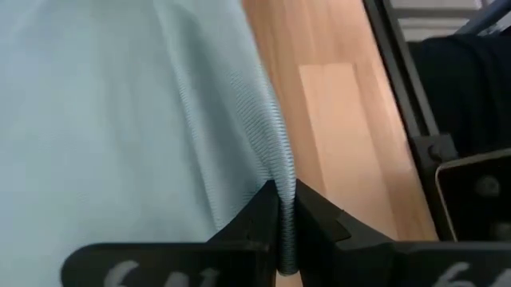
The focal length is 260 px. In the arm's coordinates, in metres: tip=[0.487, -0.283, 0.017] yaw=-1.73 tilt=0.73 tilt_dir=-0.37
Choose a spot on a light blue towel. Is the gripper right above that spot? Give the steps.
Light blue towel: at (144, 146)
Where the gripper would land: (281, 191)
Gap right in the picture ≈ -0.061 m
Gap up in the picture ≈ 0.021 m
Picture right, in the arm's axes = (cos(yaw), sin(yaw)) = (cos(-1.73), sin(-1.73)) = (-0.159, -0.987)
Picture up, in the arm's axes = (-sin(yaw), cos(yaw)) = (0.987, -0.159)
Move = gap right × picture right + gap up × picture up = -0.061 × (-0.159, -0.987) + 0.021 × (0.987, -0.159) = (0.030, 0.057) m
Target = tip + move = (0.487, -0.283) + (0.030, 0.057) = (0.517, -0.226) m
Distance to move = √(0.030² + 0.057²) = 0.064 m
Lined up (within 0.02 m)? 0.064 ≥ 0.02, so no
